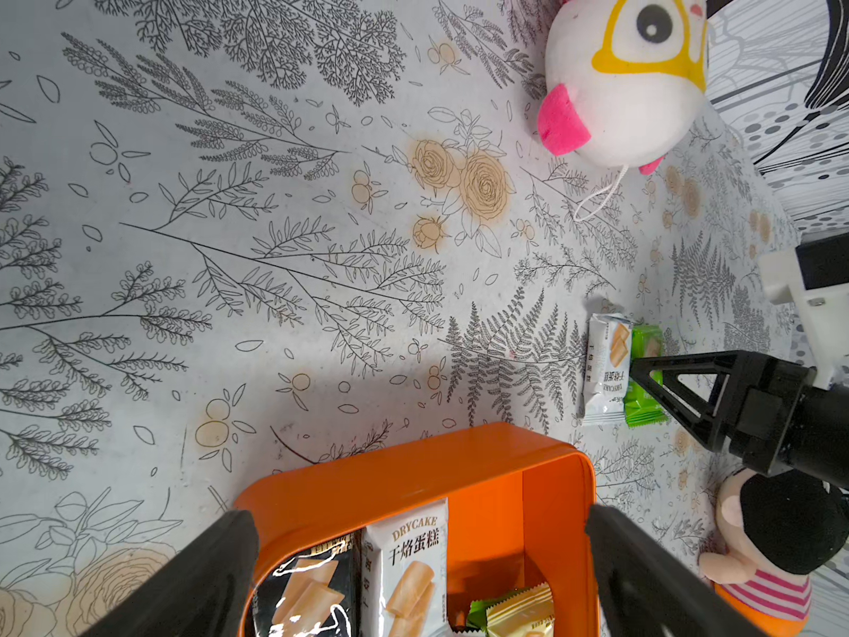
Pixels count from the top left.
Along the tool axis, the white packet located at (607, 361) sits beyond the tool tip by seventeen centimetres.
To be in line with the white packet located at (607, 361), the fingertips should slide fifteen centimetres to the right.
